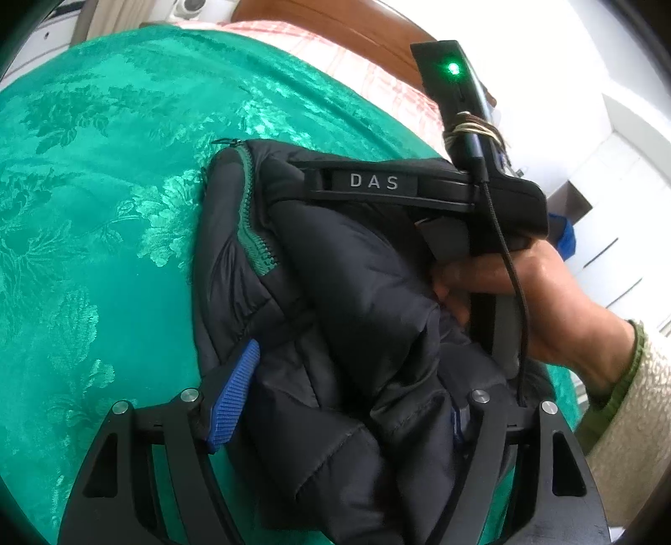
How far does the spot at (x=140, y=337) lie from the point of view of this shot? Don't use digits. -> Ten centimetres.
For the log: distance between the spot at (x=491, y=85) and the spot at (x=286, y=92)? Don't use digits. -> One hundred eighty-four centimetres.
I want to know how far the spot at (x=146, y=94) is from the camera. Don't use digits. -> Sixteen centimetres.
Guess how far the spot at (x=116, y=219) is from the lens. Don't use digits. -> Eleven centimetres.
